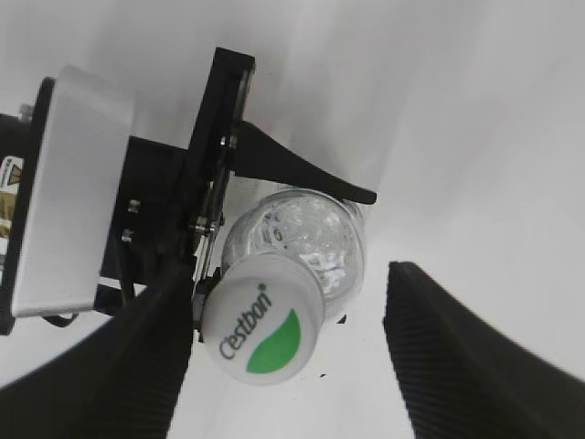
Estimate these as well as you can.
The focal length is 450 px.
What's the distance from my viewpoint to the bottle near 297,293?
1. 354mm 2. 238mm 3. 108mm 4. 160mm
3
What's the lateral misalignment of the cap near 265,310 relative to the jaws in mm?
6mm to the left
What's the planar correction from the current tool axis to the bottle near 297,293 in mm?
2mm to the right, then 9mm up
